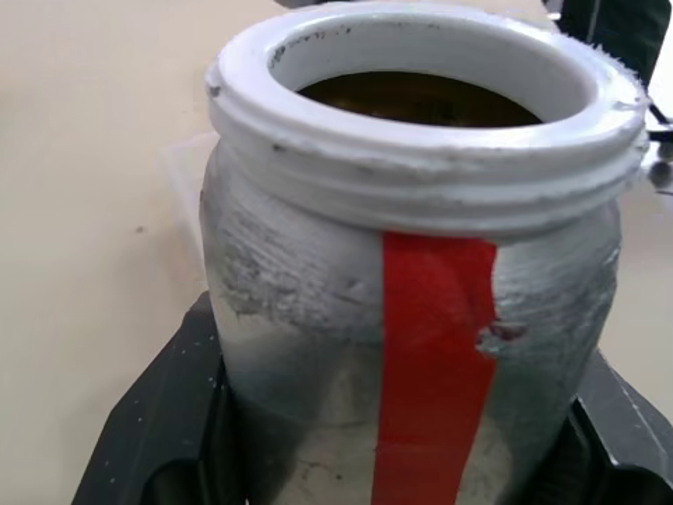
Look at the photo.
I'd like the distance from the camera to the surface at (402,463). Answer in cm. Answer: I'd estimate 5.8cm.
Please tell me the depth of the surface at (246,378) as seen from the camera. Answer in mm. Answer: 61mm or so.
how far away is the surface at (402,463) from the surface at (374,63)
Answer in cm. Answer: Just about 4.7cm.
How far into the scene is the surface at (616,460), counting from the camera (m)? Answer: 0.058m or so.
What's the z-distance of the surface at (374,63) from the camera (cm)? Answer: Somewhere near 6.8cm.
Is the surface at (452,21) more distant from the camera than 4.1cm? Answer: Yep
